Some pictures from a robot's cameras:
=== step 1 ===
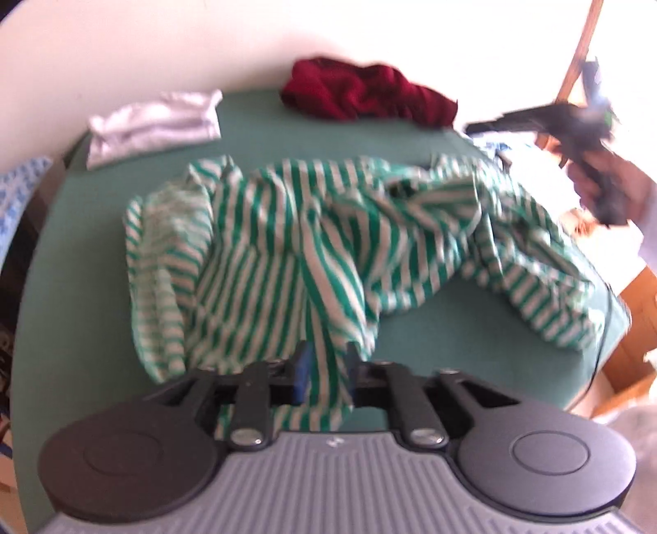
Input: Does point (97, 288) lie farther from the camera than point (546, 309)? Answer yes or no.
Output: no
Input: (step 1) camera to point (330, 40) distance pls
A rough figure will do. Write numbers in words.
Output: twenty-two inches
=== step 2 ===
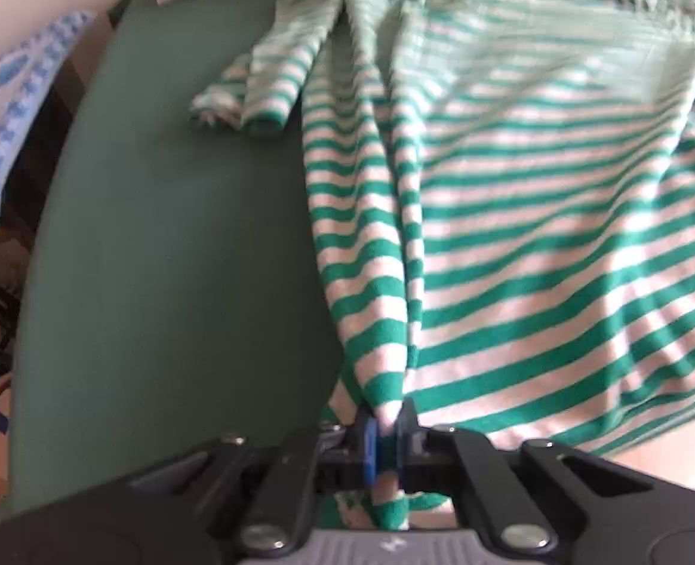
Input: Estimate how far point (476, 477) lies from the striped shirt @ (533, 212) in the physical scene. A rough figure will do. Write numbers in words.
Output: seven inches
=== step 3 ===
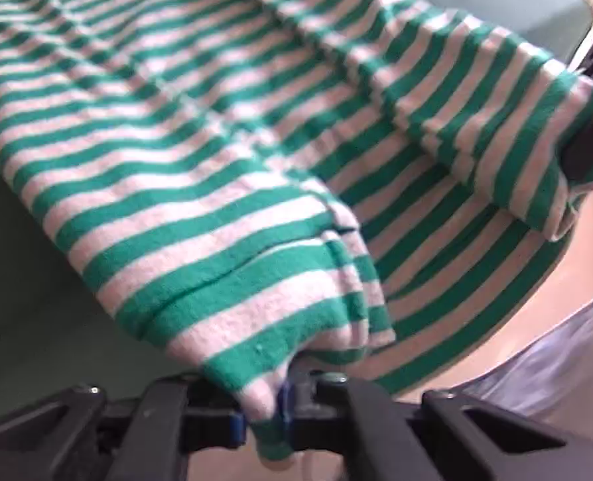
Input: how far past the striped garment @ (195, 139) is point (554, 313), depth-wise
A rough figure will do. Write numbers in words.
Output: thirty-nine inches
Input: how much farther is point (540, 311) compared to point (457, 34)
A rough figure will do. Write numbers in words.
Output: thirty-seven inches
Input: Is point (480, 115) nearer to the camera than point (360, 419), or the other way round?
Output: point (360, 419)
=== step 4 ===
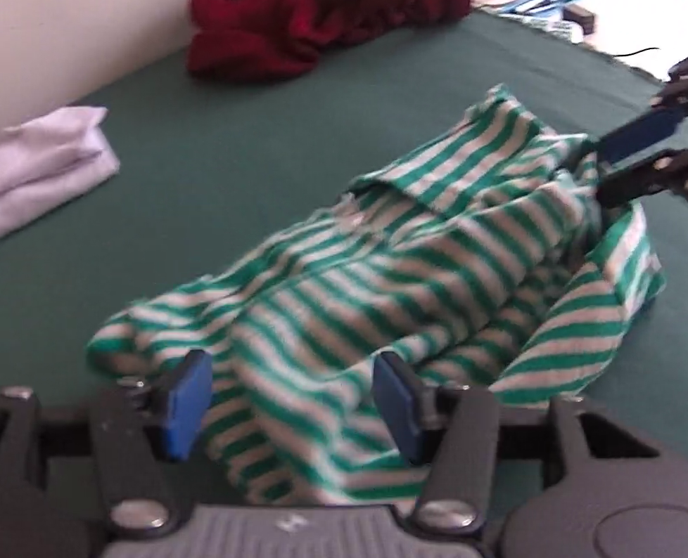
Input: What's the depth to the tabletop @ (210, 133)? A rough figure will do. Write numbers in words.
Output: twenty inches
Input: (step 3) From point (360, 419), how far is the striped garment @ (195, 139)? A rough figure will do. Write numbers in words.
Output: six inches
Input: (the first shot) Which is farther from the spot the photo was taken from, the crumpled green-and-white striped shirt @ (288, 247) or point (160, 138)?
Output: point (160, 138)
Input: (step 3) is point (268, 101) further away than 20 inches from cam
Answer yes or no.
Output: no
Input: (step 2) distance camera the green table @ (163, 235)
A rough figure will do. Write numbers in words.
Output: ten inches
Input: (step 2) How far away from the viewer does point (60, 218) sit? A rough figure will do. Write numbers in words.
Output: eleven inches
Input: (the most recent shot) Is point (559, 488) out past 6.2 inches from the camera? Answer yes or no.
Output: no
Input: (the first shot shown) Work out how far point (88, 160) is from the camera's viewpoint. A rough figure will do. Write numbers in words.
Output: thirteen inches
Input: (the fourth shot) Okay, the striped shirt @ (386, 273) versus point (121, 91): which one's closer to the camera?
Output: the striped shirt @ (386, 273)
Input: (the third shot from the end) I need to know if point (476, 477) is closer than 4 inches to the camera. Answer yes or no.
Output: yes
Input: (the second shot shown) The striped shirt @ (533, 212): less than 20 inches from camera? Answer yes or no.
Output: yes
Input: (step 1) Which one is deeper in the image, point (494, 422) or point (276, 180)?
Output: point (276, 180)
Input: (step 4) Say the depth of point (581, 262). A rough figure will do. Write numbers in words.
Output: ten inches
